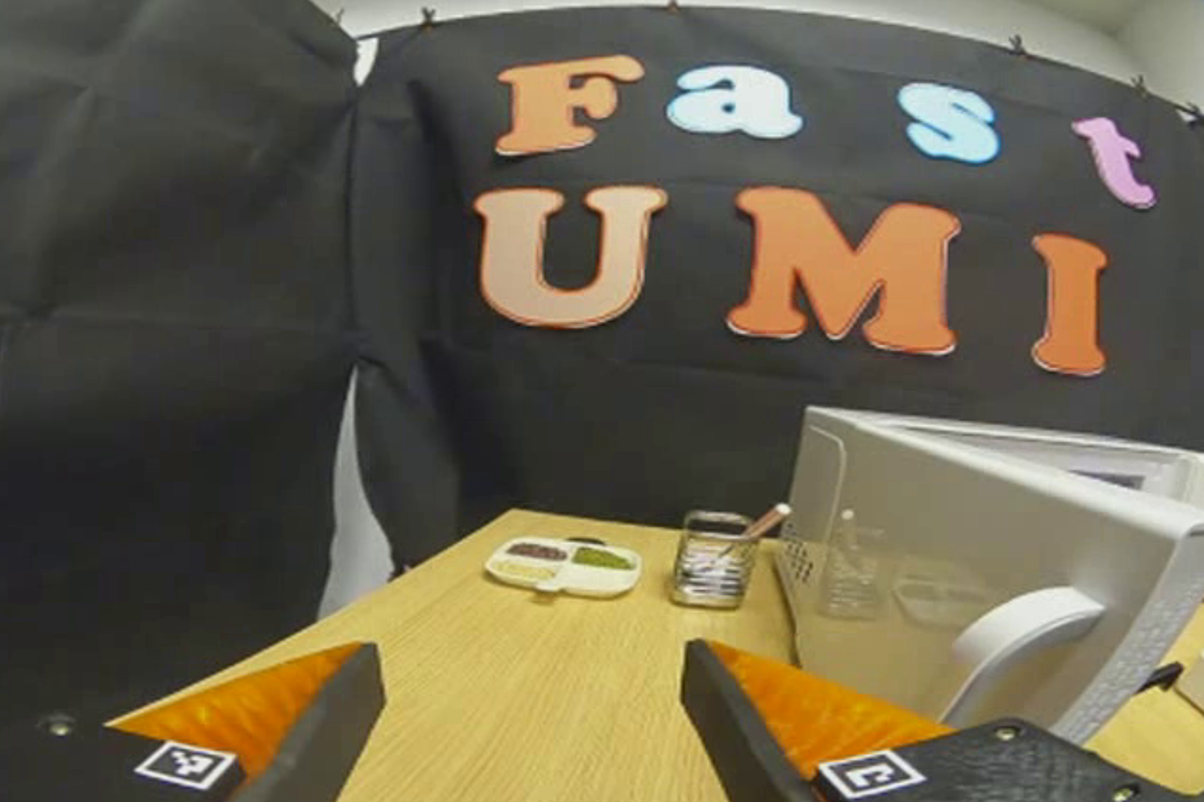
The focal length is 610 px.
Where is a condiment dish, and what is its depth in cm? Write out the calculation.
Pixel: (565, 564)
Edges: (486, 561), (641, 572)
Size in the image = sqrt((641 - 486)^2 + (572 - 561)^2) = 155 px
Real size: about 18.0 cm
Distance from the camera = focal length * real size / size in the image = 610 * 18.0 / 155 = 70.8 cm
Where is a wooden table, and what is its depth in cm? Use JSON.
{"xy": [524, 729], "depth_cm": 35.6}
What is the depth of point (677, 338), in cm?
96.5
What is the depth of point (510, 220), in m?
1.05
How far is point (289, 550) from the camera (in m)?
1.05
